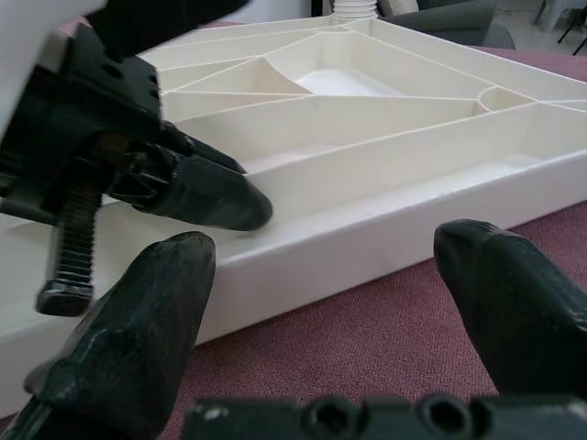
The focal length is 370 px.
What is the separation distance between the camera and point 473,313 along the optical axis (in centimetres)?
8.3

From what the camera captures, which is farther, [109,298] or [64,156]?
[64,156]

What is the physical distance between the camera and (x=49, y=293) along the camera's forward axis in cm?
8.0

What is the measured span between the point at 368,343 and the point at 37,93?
5.23 inches

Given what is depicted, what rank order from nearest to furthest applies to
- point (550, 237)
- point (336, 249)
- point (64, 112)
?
point (64, 112), point (336, 249), point (550, 237)

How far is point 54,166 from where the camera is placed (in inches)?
3.73

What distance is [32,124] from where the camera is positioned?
0.286 ft

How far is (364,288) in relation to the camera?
16.7 cm

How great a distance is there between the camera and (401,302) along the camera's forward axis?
161 millimetres

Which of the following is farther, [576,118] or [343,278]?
[576,118]

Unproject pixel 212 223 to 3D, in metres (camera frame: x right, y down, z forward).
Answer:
(-0.032, 0.003, 0.145)

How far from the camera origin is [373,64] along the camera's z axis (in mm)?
363

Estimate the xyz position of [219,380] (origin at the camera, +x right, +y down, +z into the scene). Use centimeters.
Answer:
(-2.7, 6.0, 13.3)

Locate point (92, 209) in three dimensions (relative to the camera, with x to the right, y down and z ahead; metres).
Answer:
(-0.057, -0.002, 0.104)

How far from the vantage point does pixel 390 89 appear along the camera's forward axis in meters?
0.338

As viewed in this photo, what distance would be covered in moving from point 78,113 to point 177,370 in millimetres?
67

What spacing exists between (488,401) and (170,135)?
0.110m

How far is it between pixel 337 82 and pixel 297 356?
0.290 meters

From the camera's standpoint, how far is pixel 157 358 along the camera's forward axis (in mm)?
64

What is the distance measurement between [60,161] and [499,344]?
0.366ft

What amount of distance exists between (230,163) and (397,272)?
0.093 meters

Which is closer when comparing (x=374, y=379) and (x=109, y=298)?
(x=109, y=298)

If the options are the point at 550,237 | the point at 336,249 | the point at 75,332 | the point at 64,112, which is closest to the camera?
the point at 75,332
